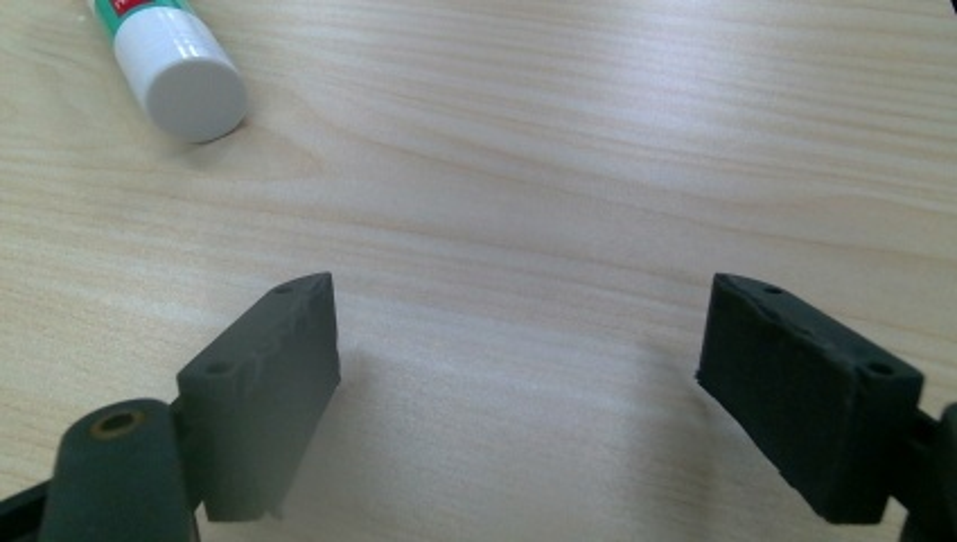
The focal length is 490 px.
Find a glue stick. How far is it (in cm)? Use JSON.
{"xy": [177, 68], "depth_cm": 12.0}
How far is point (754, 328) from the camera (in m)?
0.078
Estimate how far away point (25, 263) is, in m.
0.120
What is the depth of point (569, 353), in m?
0.113
